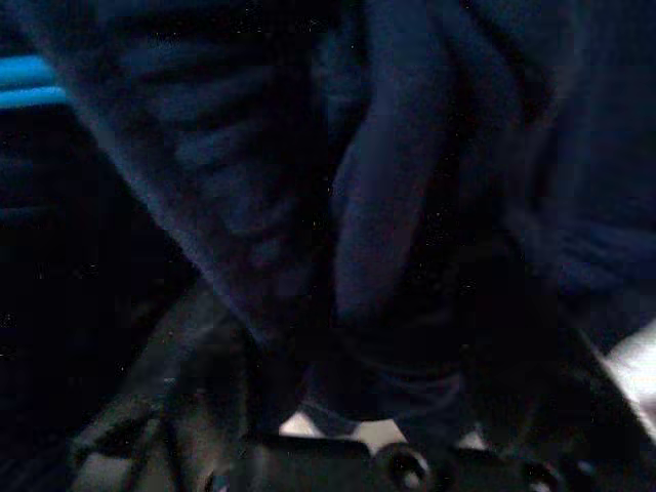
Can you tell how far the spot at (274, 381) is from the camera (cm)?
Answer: Approximately 7.3 cm.
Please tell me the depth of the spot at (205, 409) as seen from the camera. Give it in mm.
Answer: Roughly 59 mm.
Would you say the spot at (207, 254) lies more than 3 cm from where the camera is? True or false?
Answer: true
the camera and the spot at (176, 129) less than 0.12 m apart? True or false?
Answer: true
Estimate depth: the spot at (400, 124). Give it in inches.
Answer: The spot at (400, 124) sits about 2.4 in away.
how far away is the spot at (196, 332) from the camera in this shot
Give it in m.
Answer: Around 0.064 m.
